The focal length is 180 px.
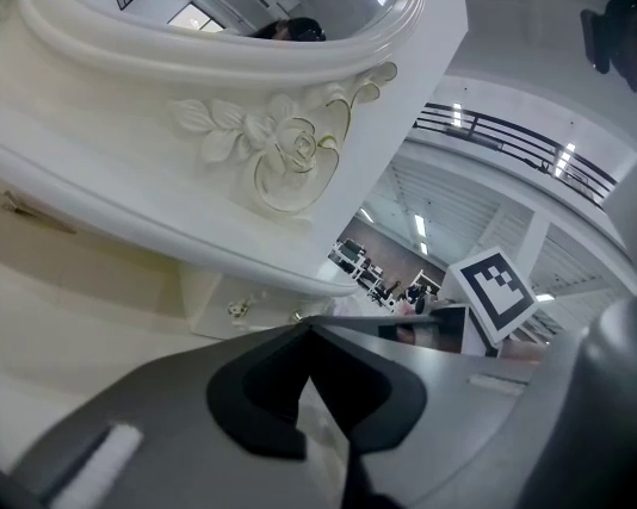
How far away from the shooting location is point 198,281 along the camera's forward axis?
13.4cm

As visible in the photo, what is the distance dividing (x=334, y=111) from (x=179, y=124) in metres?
0.188

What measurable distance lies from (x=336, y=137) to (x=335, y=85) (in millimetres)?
73

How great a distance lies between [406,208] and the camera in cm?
411.7

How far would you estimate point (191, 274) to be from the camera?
144mm

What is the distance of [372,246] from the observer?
5281 millimetres

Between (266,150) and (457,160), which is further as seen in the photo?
(457,160)

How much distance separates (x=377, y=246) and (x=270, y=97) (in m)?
5.401

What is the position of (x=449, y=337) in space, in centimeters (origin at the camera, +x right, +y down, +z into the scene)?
(9.1, 5.9, 10.7)

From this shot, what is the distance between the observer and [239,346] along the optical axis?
0.245ft

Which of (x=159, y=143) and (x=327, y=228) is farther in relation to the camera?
(x=327, y=228)

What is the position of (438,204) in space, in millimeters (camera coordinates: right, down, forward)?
(2472, -988, 3259)

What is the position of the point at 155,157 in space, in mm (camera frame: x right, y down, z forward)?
(-149, -87, 115)

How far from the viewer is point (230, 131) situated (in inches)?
5.76

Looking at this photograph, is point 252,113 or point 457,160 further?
point 457,160

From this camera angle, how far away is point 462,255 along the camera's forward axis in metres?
3.948

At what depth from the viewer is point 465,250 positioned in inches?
149.09

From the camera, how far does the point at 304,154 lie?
0.634 feet

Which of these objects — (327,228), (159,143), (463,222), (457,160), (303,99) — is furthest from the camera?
(463,222)

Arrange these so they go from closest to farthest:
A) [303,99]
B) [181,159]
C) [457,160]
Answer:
[181,159], [303,99], [457,160]

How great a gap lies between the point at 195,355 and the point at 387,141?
1.575ft

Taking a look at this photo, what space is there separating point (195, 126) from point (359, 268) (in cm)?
577.7

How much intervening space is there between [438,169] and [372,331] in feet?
10.321
